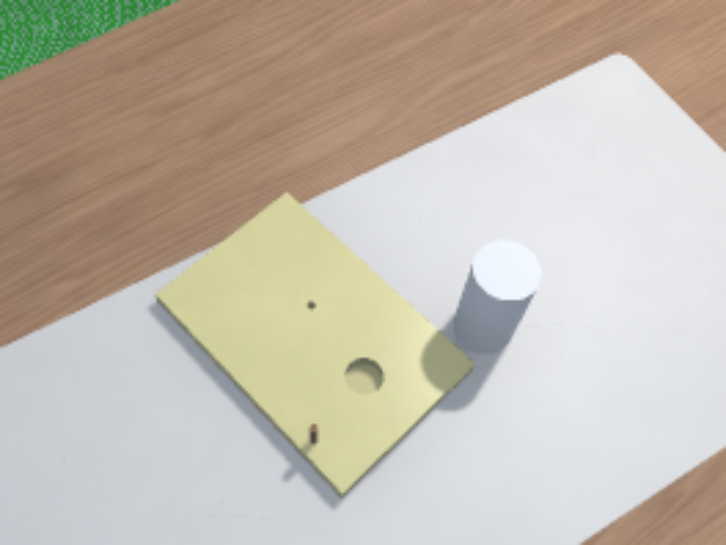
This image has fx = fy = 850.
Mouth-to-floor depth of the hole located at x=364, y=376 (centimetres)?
0.9
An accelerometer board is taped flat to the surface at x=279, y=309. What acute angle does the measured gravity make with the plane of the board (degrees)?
90
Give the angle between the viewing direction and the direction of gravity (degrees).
28
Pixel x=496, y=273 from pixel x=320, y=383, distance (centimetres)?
10.9
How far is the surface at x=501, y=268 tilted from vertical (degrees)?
90
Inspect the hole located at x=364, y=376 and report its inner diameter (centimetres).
2.1
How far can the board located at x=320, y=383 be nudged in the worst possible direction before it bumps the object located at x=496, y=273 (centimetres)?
0.7
